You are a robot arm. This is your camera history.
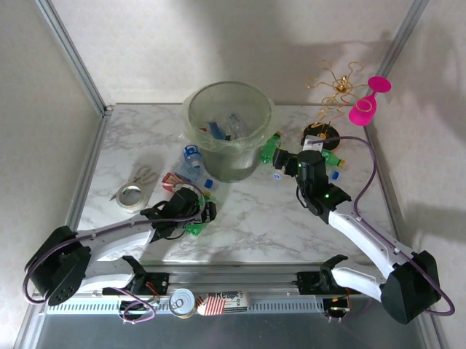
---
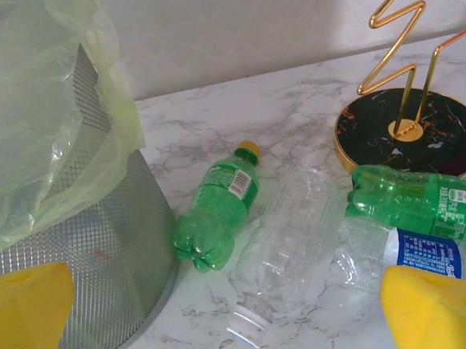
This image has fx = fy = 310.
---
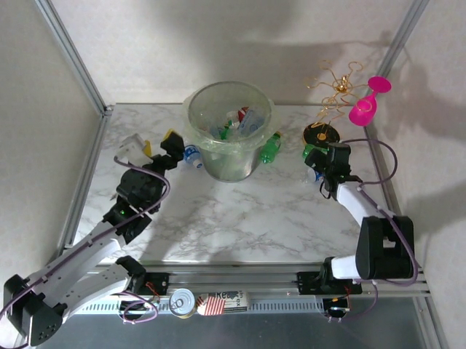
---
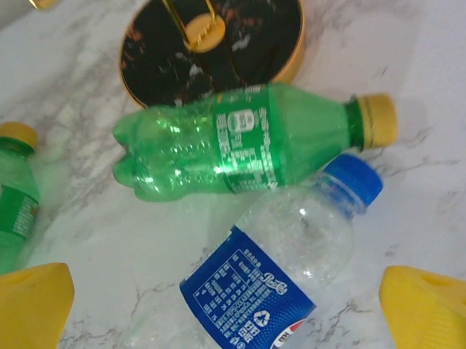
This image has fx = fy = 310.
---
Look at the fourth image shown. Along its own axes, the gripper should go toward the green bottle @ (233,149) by 3 millimetres to the right and 9 millimetres up.
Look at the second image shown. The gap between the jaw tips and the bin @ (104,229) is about 151 millimetres.
